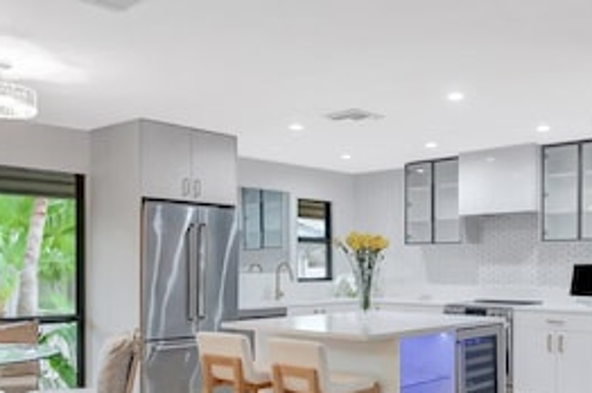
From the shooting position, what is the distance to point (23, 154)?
5.91 m

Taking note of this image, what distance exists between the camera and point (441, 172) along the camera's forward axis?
7.43 meters

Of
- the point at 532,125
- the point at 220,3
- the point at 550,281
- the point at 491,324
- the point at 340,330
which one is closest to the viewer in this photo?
the point at 220,3

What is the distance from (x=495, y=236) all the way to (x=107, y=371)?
444 centimetres

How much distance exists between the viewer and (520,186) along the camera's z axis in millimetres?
6518

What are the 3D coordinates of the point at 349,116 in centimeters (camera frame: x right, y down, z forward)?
(44, -61, 540)

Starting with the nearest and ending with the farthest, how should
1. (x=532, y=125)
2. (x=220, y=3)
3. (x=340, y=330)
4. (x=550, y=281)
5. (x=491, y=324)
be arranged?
(x=220, y=3) → (x=340, y=330) → (x=491, y=324) → (x=532, y=125) → (x=550, y=281)

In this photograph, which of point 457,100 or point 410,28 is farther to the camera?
point 457,100

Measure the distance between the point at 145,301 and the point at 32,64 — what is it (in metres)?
2.14

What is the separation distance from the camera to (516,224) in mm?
6995

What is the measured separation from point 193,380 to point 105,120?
2269 millimetres

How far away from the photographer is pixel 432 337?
4372mm

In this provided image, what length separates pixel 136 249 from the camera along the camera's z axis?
570cm

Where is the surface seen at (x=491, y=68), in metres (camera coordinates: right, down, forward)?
(1.18, -0.75, 4.06)

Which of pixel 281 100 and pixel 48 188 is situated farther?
pixel 48 188

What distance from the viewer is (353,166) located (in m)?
8.12

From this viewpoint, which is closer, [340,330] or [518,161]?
[340,330]

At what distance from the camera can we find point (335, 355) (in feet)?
14.3

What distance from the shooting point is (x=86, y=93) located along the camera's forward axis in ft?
16.3

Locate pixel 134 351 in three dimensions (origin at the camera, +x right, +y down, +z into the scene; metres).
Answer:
(-0.99, 0.98, 4.37)

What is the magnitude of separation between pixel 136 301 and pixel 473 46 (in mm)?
3402

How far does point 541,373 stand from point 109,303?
3767 millimetres

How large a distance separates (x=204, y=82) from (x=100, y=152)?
1908 millimetres
